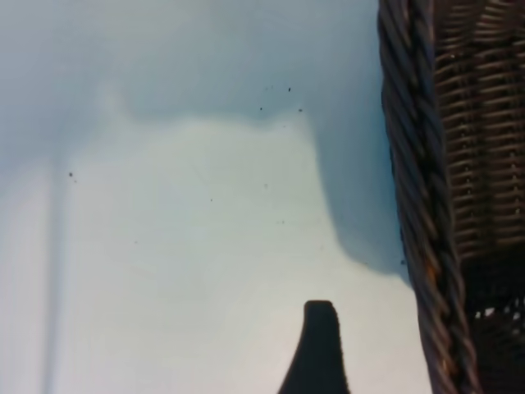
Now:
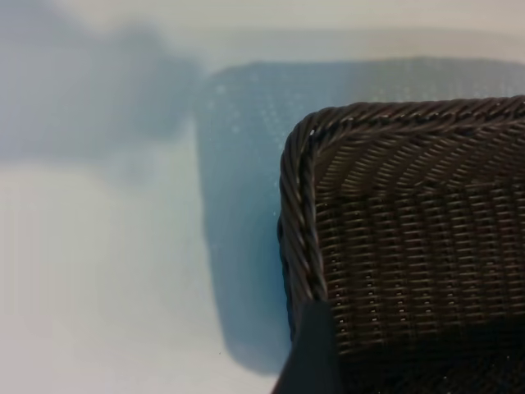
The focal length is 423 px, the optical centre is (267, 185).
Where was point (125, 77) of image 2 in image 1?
out of view
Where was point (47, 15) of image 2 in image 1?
out of view
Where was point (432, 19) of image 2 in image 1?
out of view
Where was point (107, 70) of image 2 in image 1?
out of view
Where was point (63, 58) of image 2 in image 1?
out of view
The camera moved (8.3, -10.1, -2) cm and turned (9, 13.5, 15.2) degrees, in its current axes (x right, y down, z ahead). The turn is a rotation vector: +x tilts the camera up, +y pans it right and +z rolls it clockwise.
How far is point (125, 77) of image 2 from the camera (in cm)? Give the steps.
Same point in image 1: out of view, so can't triangulate
Depth by eye ≈ 16.0 cm
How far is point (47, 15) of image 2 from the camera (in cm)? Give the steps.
Same point in image 1: out of view, so can't triangulate
Depth by eye ≈ 15.6 cm
